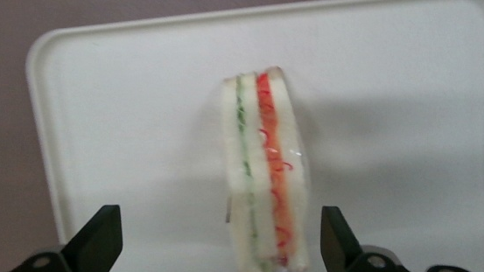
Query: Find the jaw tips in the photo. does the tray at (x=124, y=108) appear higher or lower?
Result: higher
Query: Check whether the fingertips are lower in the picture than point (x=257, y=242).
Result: no
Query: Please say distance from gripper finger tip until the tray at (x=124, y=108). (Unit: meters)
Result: 0.158
